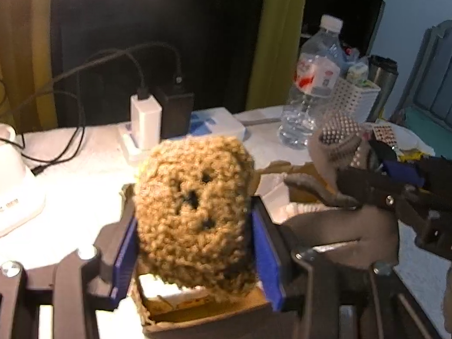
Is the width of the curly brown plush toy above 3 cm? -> Yes
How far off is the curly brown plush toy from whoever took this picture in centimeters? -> About 10.0 cm from the camera.
